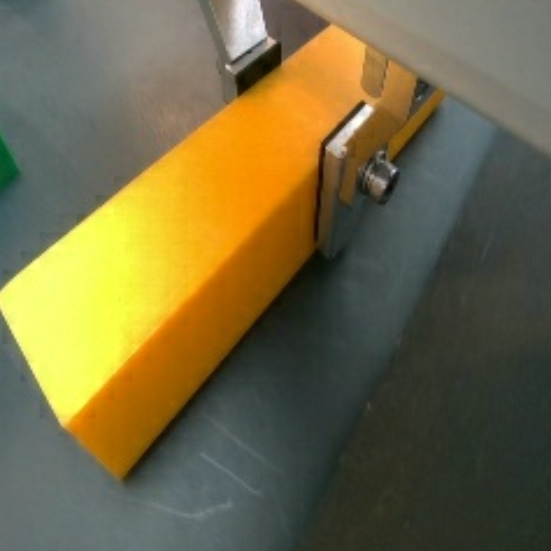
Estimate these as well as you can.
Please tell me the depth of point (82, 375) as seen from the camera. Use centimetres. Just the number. 8.3
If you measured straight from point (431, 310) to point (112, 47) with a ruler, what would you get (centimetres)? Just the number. 19.3
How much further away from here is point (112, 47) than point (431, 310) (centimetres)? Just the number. 7.4
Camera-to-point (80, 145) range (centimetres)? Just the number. 16.7
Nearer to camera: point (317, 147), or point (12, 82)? point (317, 147)
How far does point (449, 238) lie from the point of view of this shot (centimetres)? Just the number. 14.4
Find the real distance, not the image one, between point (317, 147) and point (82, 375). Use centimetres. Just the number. 8.2
